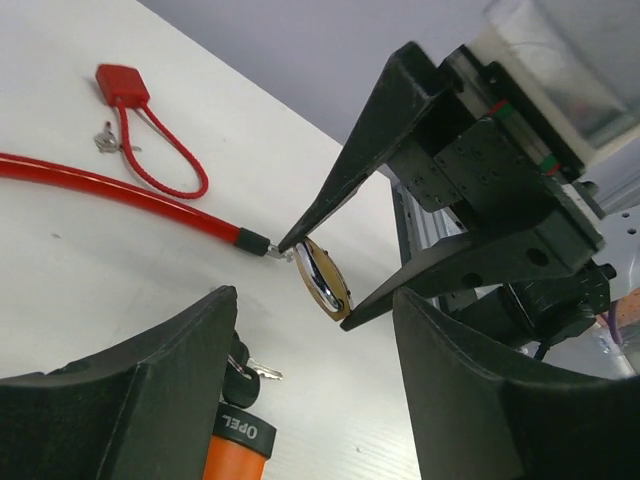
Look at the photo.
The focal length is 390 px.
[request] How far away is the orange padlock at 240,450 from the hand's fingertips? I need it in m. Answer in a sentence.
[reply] I estimate 0.098 m.
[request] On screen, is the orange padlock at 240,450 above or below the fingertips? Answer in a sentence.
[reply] In the picture, the orange padlock at 240,450 is below the fingertips.
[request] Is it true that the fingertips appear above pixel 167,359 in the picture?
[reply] Yes.
